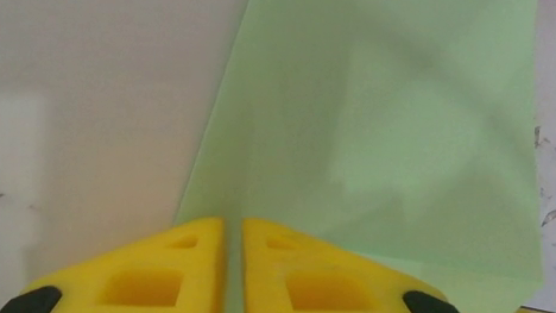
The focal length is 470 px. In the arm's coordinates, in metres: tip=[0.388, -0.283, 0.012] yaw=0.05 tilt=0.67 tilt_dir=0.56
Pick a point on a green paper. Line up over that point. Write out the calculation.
Green paper: pixel (370, 125)
Where the gripper would land: (232, 242)
Gap right in the image: about 0.038 m
Gap up in the image: about 0.019 m
Image right, in the arm's axes = (cos(yaw), sin(yaw)) = (cos(0.05), sin(0.05)) = (0.999, 0.050)
Image up, in the arm's axes = (-sin(yaw), cos(yaw)) = (-0.050, 0.999)
Move = gap right * image right + gap up * image up = 0.038 * (0.999, 0.050) + 0.019 * (-0.050, 0.999) = (0.037, 0.021) m
Goal = tip + move = (0.388, -0.283) + (0.037, 0.021) = (0.425, -0.262) m
Distance to move = sqrt(0.037^2 + 0.021^2) = 0.043 m
Already lined up (within 0.02 m)? 0.043 >= 0.02, so no
